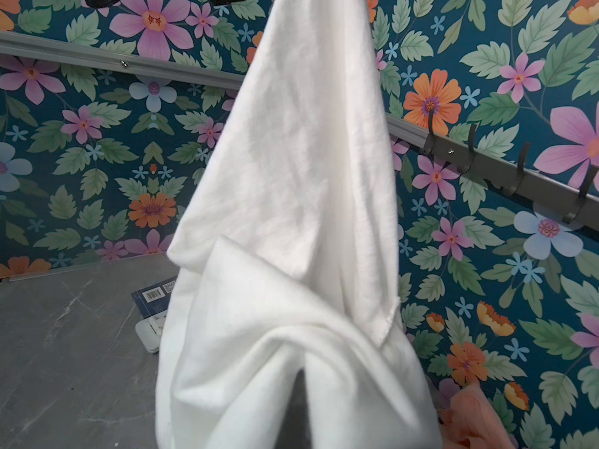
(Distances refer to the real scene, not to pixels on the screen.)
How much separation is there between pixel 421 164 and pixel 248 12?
47.9 cm

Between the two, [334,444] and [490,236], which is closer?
[334,444]

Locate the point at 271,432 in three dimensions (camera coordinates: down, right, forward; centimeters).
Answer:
(4.0, -0.5, 6.5)

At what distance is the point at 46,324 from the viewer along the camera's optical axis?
543 millimetres

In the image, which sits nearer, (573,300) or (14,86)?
(573,300)

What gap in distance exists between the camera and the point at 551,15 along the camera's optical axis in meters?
0.385

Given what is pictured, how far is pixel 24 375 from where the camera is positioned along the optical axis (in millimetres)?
473

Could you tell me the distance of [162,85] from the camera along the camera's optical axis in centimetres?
63.8

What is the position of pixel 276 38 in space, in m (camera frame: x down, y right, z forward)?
(-0.078, -0.010, 0.134)

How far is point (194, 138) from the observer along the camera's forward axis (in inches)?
28.78

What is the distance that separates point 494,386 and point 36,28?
36.98 inches

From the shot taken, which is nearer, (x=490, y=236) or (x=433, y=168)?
(x=490, y=236)

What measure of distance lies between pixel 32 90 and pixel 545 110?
822 mm

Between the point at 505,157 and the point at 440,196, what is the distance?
125mm

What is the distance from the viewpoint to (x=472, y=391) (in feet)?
1.448

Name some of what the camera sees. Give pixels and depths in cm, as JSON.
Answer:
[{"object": "peach-pink shirt", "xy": [476, 442], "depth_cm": 40.8}]

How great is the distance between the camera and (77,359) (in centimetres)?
50.5

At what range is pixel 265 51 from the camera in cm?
13.5
